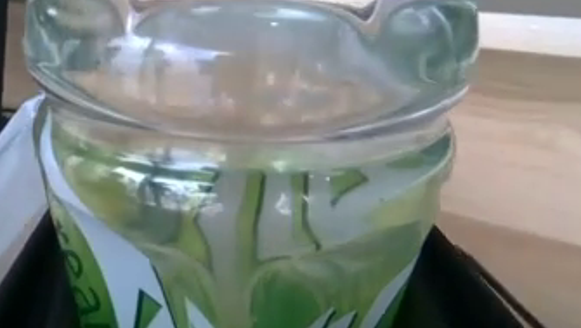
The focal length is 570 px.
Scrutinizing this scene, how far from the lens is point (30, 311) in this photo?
8.2 centimetres

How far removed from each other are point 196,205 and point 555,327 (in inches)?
13.49

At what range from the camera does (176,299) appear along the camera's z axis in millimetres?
77

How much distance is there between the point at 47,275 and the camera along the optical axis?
0.088 meters

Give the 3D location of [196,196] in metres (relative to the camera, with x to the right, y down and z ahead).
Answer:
(-0.012, 0.004, 0.072)

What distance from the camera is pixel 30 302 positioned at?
3.27 inches

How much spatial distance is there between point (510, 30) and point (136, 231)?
0.280 m

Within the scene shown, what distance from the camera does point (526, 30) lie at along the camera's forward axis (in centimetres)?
30.8

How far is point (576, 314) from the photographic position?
0.370 metres

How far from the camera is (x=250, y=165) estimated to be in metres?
0.073

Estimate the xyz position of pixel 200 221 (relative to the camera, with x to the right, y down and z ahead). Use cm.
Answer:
(-1.2, 0.7, 7.3)

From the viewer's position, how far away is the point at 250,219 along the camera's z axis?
7.4 cm

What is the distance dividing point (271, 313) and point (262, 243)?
0.011 m

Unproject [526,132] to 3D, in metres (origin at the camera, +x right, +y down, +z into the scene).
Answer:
(0.155, -0.020, 0.420)

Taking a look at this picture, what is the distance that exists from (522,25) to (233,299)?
0.899 ft

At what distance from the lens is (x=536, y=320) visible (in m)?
0.363
